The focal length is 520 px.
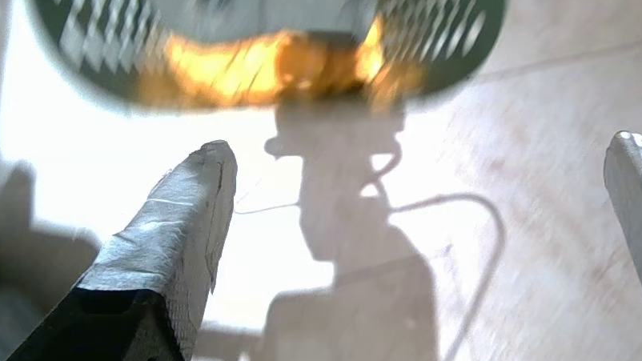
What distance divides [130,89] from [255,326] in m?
0.39

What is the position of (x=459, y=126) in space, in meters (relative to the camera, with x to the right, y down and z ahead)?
(0.179, -0.070, 0.657)

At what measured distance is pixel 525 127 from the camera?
0.67 m

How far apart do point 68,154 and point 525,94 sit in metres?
0.56

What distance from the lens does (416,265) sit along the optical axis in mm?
670

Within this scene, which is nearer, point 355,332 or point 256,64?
point 256,64

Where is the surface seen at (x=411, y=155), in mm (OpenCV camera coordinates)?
(116, -33, 655)

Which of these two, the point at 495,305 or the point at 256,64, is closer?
the point at 256,64

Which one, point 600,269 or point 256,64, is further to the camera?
point 600,269

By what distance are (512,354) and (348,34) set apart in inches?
19.12

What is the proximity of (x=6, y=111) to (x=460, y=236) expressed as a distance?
0.55 meters

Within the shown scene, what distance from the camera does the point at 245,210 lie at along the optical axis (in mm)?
639

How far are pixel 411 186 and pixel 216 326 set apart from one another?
11.65 inches

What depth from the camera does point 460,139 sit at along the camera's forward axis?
659mm

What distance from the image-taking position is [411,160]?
0.66 meters

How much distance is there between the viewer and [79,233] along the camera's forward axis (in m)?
0.62

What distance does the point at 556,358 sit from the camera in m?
0.70

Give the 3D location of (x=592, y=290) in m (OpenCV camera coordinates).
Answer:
(0.386, 0.156, 0.701)

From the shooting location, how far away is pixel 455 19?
15.22 inches

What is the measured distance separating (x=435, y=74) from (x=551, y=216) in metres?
0.41

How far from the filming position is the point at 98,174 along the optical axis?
2.035 feet
